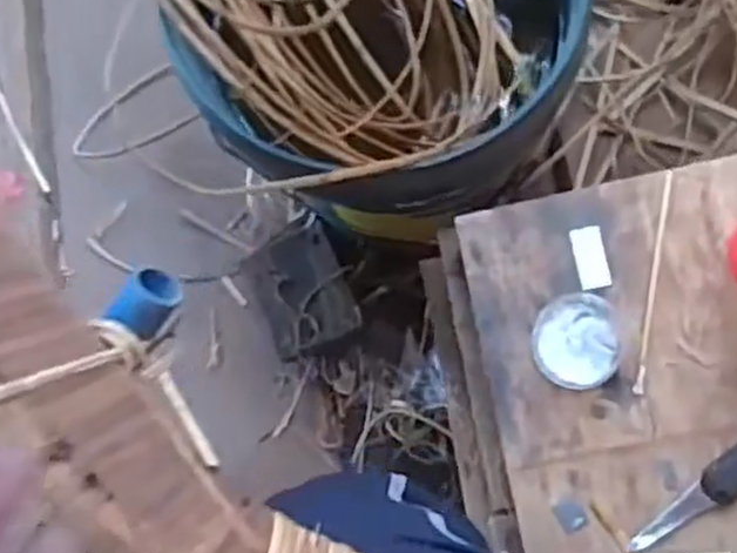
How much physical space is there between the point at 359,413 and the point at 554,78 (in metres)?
0.420

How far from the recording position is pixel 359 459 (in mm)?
869

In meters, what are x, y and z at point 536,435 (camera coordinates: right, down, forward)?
(0.105, 0.099, 0.539)

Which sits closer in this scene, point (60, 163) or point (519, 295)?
point (519, 295)

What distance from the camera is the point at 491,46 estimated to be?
2.053 feet

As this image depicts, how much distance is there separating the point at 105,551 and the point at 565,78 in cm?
41.5

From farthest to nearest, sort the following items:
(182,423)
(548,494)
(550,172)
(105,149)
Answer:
1. (105,149)
2. (550,172)
3. (548,494)
4. (182,423)

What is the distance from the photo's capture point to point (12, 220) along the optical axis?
0.962m

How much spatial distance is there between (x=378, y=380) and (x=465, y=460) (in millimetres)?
225

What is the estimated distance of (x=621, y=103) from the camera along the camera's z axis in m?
0.840

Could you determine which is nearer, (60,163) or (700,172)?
(700,172)

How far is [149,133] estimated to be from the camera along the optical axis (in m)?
0.949

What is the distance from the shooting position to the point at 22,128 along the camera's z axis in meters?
0.992

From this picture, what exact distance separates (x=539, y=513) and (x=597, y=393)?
82mm

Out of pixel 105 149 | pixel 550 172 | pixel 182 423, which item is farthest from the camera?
pixel 105 149

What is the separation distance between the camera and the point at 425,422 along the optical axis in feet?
2.819

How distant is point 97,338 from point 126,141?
0.573m

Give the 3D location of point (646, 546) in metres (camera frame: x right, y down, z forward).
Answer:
(0.165, 0.161, 0.508)

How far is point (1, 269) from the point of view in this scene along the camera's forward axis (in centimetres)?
41.2

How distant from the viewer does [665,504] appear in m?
0.519

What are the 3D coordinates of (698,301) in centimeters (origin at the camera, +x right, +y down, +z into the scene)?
(20.7, 1.5, 53.5)

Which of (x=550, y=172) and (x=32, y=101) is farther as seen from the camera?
(x=32, y=101)

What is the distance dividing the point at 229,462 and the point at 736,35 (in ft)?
2.139
